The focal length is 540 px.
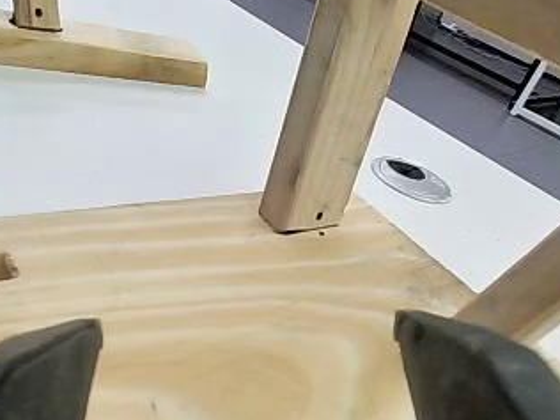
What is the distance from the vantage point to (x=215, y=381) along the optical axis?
6.50 inches

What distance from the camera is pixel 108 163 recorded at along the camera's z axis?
0.286 meters

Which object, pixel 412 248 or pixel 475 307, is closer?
pixel 475 307

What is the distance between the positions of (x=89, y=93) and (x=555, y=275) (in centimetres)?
29.8

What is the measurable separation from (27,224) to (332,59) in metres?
0.135

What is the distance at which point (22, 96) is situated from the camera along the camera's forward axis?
12.65 inches

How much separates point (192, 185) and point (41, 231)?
0.100 metres

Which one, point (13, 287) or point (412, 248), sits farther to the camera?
point (412, 248)

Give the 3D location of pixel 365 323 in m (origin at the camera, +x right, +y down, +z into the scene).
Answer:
(0.035, 0.046, 0.214)

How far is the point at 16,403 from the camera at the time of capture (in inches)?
2.62

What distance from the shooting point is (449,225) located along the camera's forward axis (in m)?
0.353

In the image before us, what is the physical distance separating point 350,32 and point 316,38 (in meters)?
0.014

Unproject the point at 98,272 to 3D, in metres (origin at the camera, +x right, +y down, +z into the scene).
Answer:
(-0.066, 0.023, 0.193)

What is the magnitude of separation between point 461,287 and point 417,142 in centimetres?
21.9

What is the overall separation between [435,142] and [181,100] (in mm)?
219

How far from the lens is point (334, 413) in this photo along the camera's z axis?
0.168 meters

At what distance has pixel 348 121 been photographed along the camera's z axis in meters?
0.236

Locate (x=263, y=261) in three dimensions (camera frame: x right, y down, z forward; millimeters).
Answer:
(-7, 22, 229)

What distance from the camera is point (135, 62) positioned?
38.0 centimetres

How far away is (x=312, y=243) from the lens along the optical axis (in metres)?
0.251
